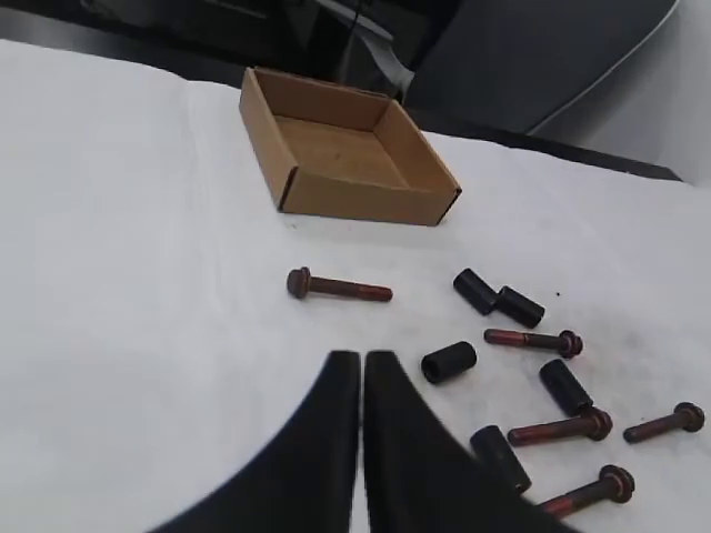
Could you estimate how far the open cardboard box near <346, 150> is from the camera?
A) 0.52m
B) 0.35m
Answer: A
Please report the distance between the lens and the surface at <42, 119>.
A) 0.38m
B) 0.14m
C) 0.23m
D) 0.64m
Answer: A
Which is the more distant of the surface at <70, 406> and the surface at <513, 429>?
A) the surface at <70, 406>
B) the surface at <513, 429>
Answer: B
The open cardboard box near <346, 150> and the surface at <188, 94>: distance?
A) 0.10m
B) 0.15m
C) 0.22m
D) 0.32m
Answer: B
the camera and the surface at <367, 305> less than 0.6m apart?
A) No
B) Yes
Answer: B
